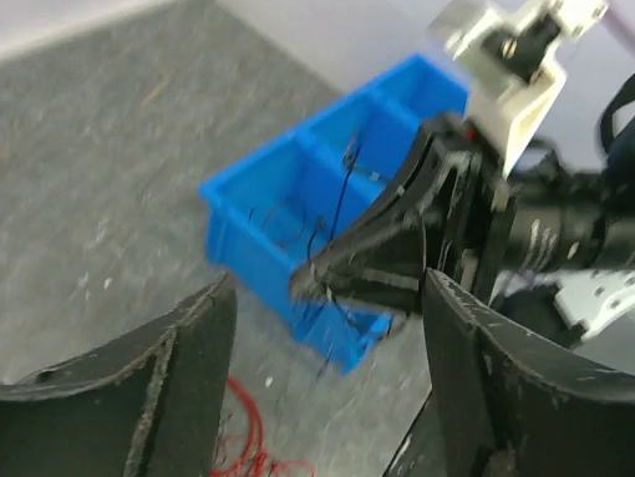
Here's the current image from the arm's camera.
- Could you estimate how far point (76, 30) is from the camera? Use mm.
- It's about 733mm away.
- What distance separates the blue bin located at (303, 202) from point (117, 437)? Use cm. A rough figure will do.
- It's about 57cm.
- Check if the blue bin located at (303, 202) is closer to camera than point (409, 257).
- nope
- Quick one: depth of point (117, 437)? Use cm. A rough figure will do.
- Point (117, 437) sits about 7cm away.
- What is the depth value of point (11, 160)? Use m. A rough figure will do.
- Approximately 0.58m.
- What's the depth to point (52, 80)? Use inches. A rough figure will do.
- About 26in from the camera.
